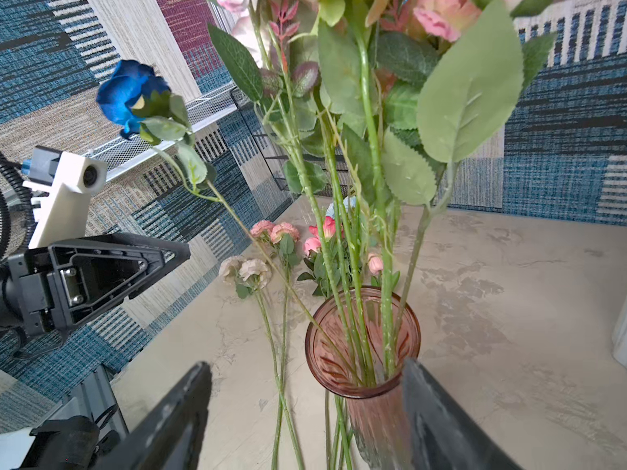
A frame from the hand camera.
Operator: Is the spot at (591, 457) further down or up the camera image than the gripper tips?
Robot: down
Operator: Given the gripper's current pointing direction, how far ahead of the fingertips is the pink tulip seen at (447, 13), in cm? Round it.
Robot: 12 centimeters
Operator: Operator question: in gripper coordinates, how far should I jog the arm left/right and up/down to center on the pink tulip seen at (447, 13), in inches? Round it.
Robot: 3 inches right, 5 inches up
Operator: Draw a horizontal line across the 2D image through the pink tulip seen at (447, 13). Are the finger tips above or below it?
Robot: below
